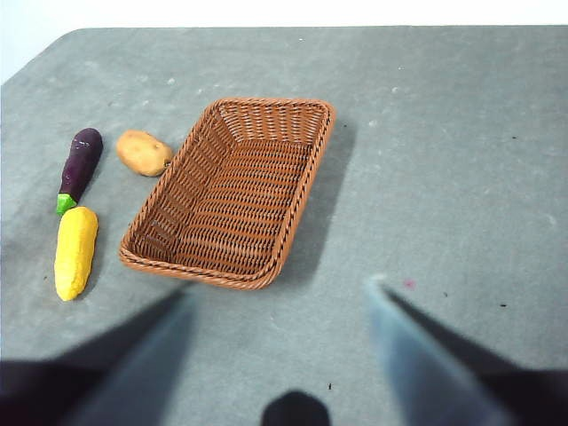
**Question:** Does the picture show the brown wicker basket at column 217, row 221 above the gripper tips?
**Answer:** yes

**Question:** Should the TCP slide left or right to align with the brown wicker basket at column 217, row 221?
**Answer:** left

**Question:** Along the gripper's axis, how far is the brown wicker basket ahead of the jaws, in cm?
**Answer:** 35.3

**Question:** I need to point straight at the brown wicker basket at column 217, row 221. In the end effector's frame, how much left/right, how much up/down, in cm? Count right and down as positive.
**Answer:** -9.2, 12.3

